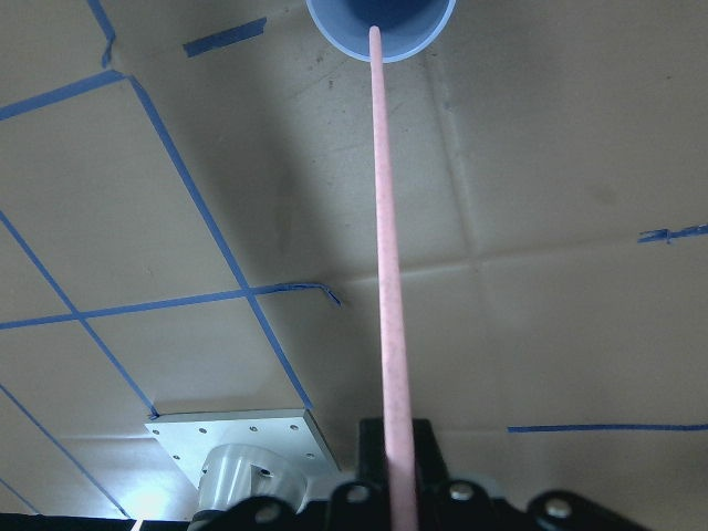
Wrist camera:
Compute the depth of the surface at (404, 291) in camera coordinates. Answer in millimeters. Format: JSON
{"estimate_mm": 503}
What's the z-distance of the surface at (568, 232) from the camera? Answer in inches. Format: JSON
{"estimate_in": 17.0}
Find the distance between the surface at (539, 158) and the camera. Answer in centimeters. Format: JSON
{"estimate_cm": 39.8}
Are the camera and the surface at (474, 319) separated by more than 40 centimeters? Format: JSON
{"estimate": true}
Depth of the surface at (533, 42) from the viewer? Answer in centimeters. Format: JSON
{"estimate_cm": 35.0}
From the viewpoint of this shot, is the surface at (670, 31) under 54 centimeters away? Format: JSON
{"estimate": true}
